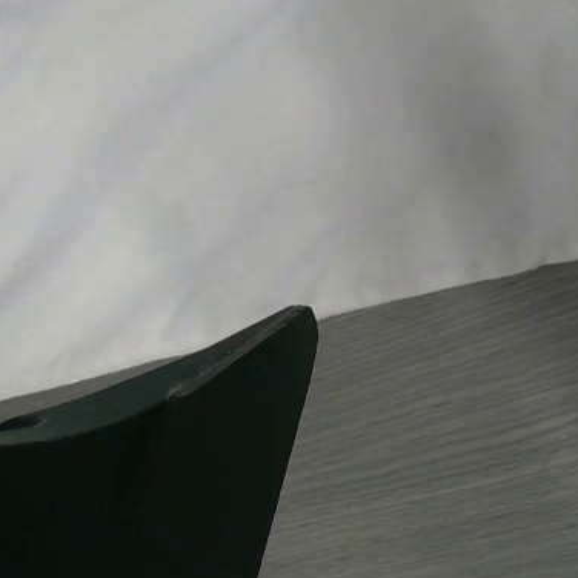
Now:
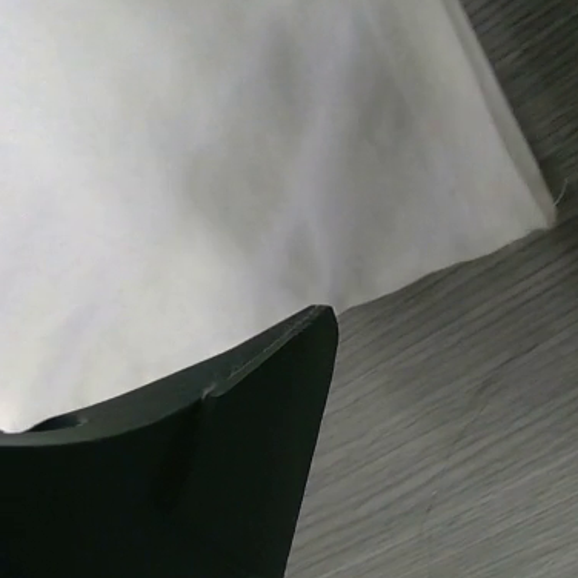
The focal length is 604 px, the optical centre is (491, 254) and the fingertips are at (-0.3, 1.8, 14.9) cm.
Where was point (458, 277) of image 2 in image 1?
out of view
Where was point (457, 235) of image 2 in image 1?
out of view
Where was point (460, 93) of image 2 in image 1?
out of view
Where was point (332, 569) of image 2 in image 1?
[457, 486]
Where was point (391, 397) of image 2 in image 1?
[552, 346]
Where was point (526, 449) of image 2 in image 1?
out of view
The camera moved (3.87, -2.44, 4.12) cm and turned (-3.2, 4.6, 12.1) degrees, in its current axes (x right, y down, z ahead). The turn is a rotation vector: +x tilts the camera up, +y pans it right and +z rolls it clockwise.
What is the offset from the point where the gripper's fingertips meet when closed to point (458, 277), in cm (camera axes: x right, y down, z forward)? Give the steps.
Match in image 1: out of view, so can't triangulate
Depth ≈ 16.0 cm
Right of the camera = (x - centre x) × depth / focal length = (458 - 491) × 16.0 / 604 = -0.9 cm
Down from the camera = (y - centre y) × depth / focal length = (277 - 254) × 16.0 / 604 = 0.6 cm
Offset = (right, down, depth) - fingertips = (-0.9, 0.6, 16.0) - (-0.3, 1.8, 14.9) = (-0.6, -1.2, 1.1) cm
Would closing now pinch that exact spot? no
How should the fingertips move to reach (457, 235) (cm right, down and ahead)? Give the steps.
Match in image 1: out of view, so can't triangulate
Depth ≈ 15.5 cm
Right of the camera = (x - centre x) × depth / focal length = (457 - 491) × 15.5 / 604 = -0.9 cm
Down from the camera = (y - centre y) × depth / focal length = (235 - 254) × 15.5 / 604 = -0.5 cm
Offset = (right, down, depth) - fingertips = (-0.9, -0.5, 15.5) - (-0.3, 1.8, 14.9) = (-0.6, -2.3, 0.6) cm
Would closing now pinch that exact spot? no
